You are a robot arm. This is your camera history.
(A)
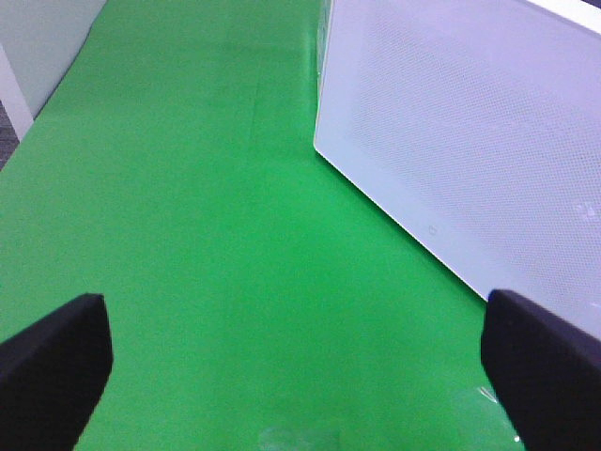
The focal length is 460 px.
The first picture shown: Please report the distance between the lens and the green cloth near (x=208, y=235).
It's about 46.3 cm away.
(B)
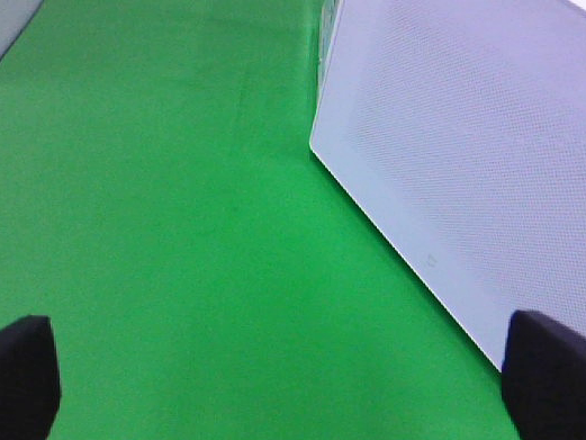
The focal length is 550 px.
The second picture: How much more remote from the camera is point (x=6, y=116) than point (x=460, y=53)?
Around 18.3 cm deeper.
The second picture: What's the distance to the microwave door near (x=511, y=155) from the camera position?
Depth: 33.7 cm.
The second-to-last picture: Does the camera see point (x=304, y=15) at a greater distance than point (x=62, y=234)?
yes
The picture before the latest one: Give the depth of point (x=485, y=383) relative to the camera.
37.8 cm from the camera.
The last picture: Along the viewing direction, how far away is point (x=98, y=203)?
Looks like 47.3 cm.
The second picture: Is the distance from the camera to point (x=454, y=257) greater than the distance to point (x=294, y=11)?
no
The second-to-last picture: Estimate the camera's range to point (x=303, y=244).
46.2 cm, roughly.
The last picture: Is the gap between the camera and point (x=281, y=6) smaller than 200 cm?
yes
